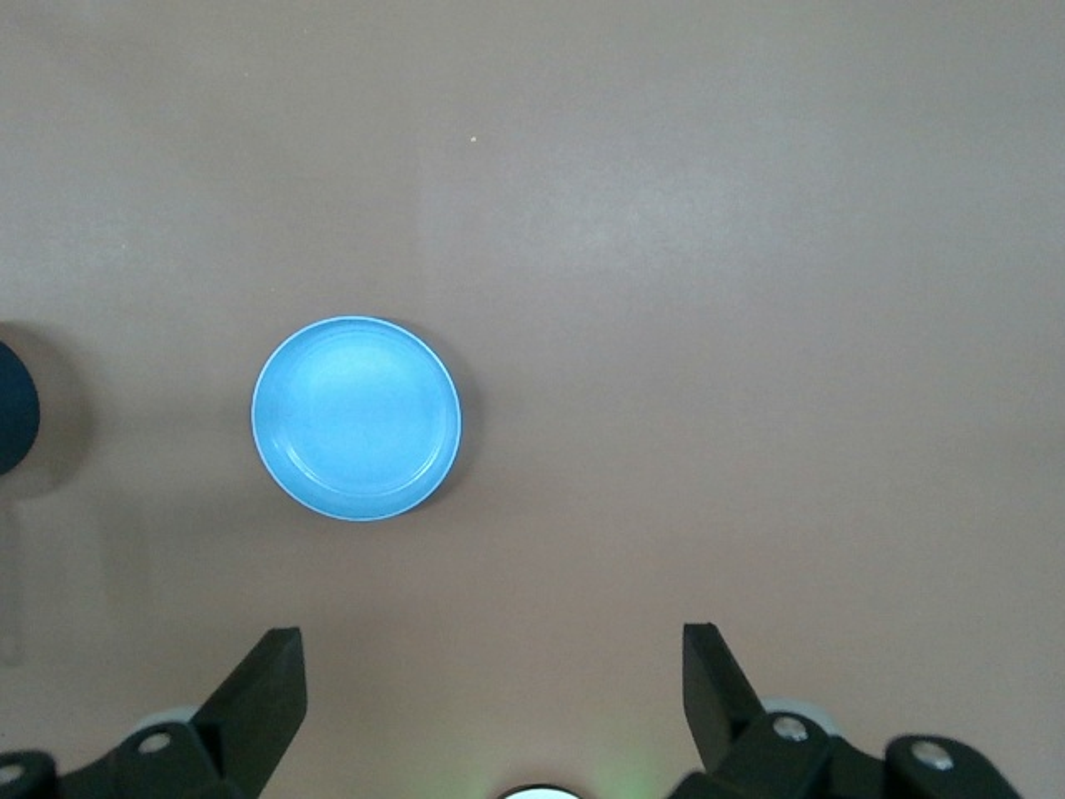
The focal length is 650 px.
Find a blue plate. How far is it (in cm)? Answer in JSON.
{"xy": [356, 416], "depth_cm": 62.3}
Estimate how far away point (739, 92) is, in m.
0.592
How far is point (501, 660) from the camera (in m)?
0.681
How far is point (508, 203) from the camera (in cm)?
60.5
